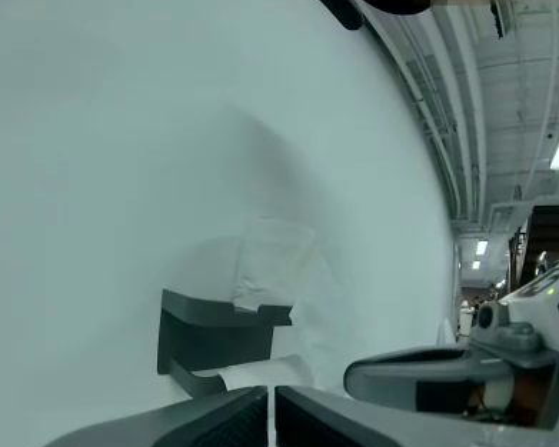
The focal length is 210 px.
> how far is it the spot at pixel [288, 214] to the spot at pixel [86, 289]
(1) 150 mm
(2) 293 mm
(2) 293 mm
> What's the camera's distance to the spot at pixel [255, 349]?
(1) 268 mm
(2) 126 mm
(1) 268 mm
> Depth of the spot at pixel [203, 203] from the viewer?
(1) 164 mm
(2) 258 mm
(2) 258 mm
> Between the spot at pixel [142, 266] and the spot at pixel [203, 203], how far is it?
(1) 226 mm
(2) 492 mm
(3) 104 mm
(4) 1069 mm
(3) 104 mm
